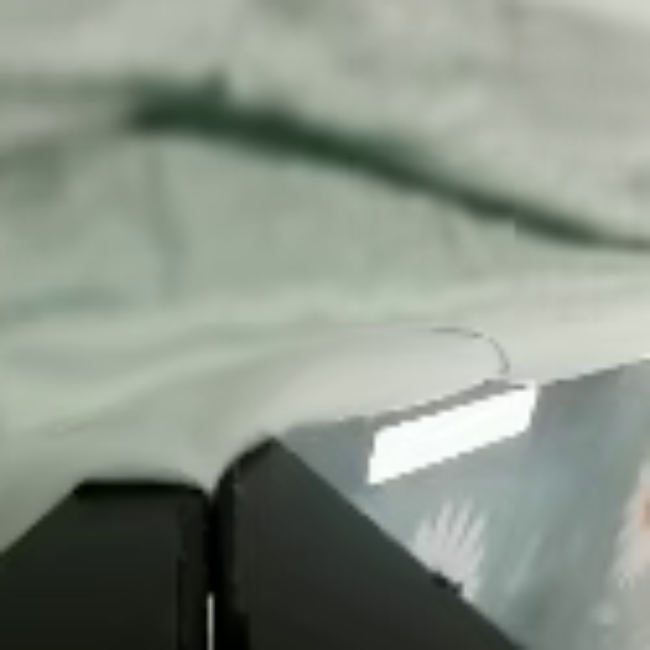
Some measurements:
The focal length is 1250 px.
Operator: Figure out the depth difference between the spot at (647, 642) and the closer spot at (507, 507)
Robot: 26.7 cm
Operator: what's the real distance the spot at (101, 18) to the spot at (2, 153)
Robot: 4.1 cm
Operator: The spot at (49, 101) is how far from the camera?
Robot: 28.7 cm
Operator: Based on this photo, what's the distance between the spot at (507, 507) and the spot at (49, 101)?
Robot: 38.4 cm
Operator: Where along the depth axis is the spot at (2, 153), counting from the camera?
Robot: 28.1 cm
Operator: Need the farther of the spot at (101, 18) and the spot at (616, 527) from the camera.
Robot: the spot at (616, 527)
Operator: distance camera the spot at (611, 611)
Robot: 79.4 cm
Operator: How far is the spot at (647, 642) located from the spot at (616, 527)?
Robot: 16.6 cm
